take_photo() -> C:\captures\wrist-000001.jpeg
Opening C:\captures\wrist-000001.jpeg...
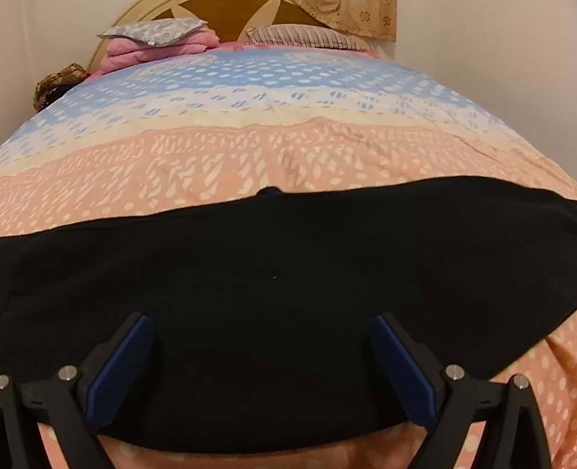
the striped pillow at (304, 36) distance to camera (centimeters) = 119.5
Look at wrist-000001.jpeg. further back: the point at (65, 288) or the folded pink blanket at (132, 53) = folded pink blanket at (132, 53)
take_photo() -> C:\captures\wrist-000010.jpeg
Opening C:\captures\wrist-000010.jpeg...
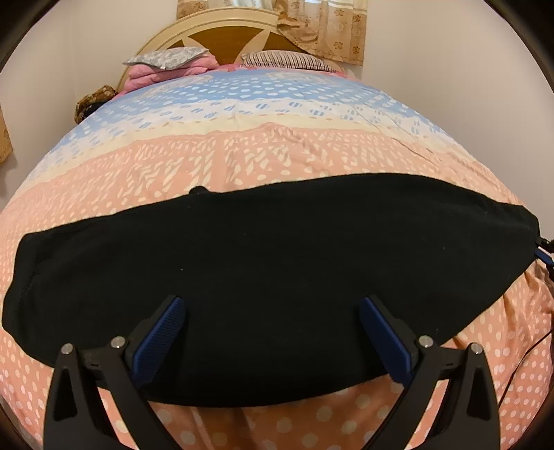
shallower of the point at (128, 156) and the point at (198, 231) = point at (198, 231)
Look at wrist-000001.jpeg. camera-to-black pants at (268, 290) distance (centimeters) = 14.3
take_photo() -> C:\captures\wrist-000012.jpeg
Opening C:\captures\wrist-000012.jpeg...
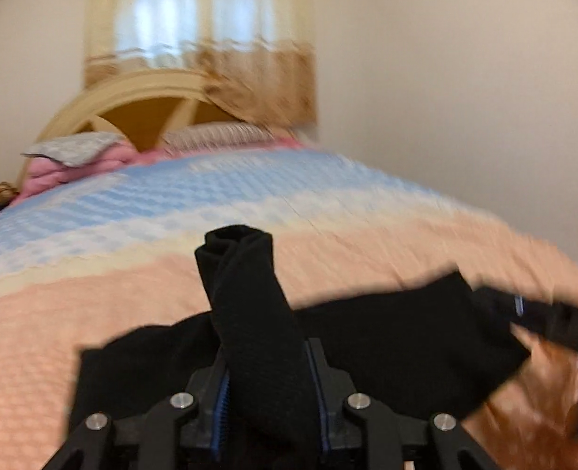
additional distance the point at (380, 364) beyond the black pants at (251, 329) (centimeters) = 9.0
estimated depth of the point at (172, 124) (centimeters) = 156.6
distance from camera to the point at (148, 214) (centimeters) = 54.5
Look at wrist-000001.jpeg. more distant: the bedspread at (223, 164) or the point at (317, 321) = bedspread at (223, 164)
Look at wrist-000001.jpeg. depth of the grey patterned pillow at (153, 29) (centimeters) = 88.5
